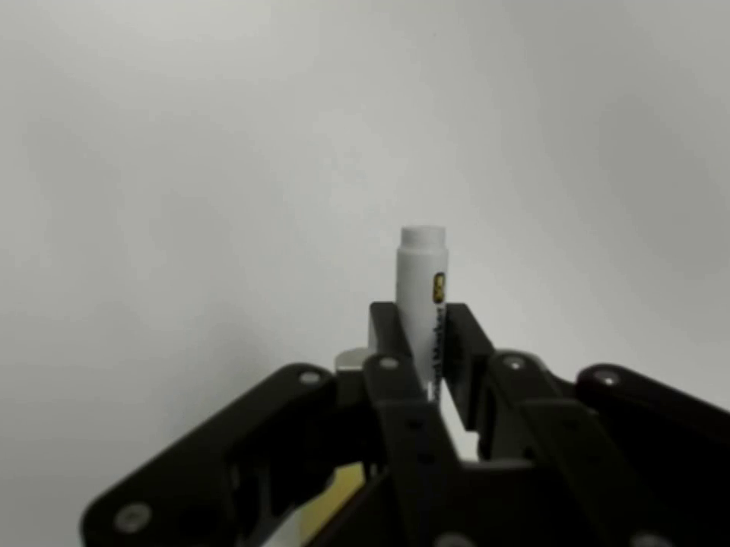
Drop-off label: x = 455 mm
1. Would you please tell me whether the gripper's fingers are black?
Yes, the gripper's fingers are black.
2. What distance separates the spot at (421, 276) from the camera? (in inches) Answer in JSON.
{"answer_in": 6.3}
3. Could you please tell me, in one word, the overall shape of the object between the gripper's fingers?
Cylindrical
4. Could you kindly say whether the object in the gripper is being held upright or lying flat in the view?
It is being held upright in the view.
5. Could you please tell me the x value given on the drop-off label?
455 mm
